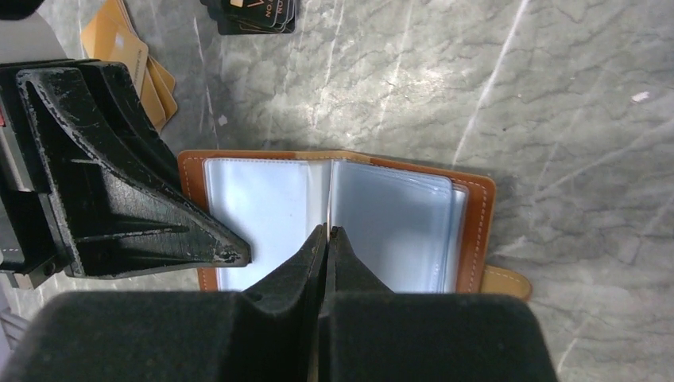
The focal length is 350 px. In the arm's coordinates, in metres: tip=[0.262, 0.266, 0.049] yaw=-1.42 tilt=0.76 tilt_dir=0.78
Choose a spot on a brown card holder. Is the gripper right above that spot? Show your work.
Brown card holder: pixel (485, 278)
Spot straight below the gripper: (359, 213)
Offset right in the image ~ 0.061 m
Offset up in the image ~ -0.024 m
Image right, in the arm's axes = (cos(yaw), sin(yaw)) = (cos(-1.42), sin(-1.42)) = (0.150, -0.989)
Image up, in the arm's axes = (-sin(yaw), cos(yaw)) = (0.989, 0.150)
Move = offset right * image right + offset up * image up = 0.061 * (0.150, -0.989) + (-0.024) * (0.989, 0.150) = (-0.015, -0.064) m
Target = tip + move = (0.262, 0.266) + (-0.015, -0.064) = (0.247, 0.202) m
Distance to move = sqrt((-0.015)**2 + (-0.064)**2) = 0.066 m
Lined up (within 0.02 m)? 0.066 >= 0.02, so no
